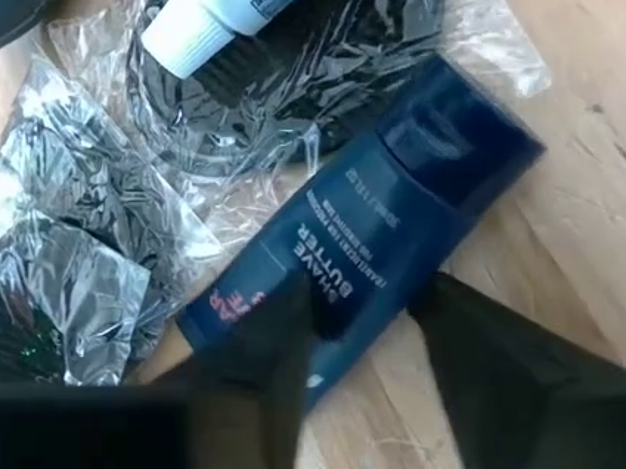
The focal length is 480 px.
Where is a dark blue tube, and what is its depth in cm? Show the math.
Position in the image: (369, 227)
Edges: (305, 186), (416, 290)
Size in the image = sqrt((416 - 305)^2 + (290 - 186)^2) = 152 px
Physical size: about 3.0 cm
Depth = focal length * physical size / size in the image = 480 * 3.0 / 152 = 9.5 cm
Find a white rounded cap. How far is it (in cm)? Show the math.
Position in the image: (186, 34)
Edges: (158, 60), (208, 10)
Size in the image = sqrt((208 - 158)^2 + (60 - 10)^2) = 71 px
Physical size: about 1.7 cm
Depth = focal length * physical size / size in the image = 480 * 1.7 / 71 = 11.5 cm
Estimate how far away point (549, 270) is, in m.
0.098
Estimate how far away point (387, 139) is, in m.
0.090
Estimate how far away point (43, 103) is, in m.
0.150
